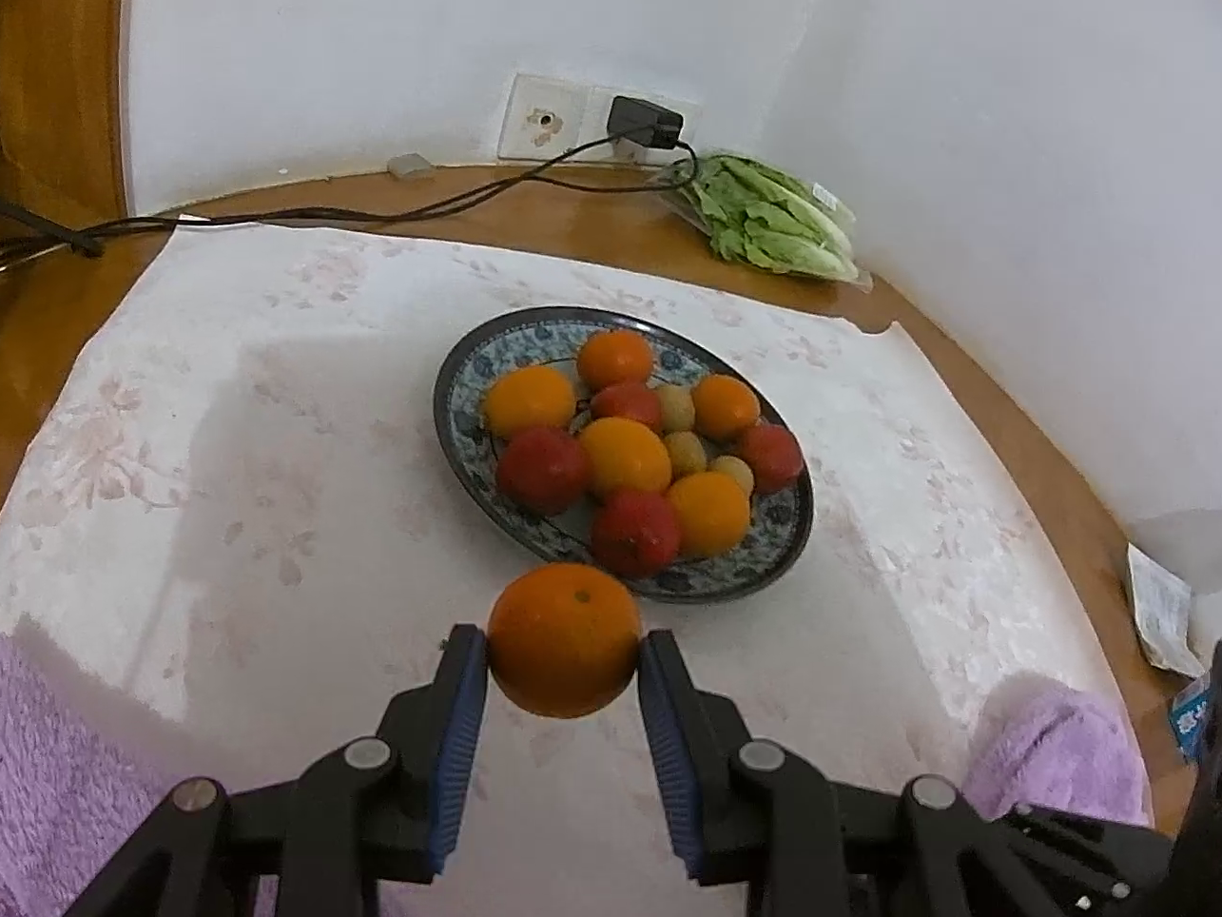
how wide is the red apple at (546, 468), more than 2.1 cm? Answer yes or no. Yes.
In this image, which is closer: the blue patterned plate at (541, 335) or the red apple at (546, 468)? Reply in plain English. The red apple is in front.
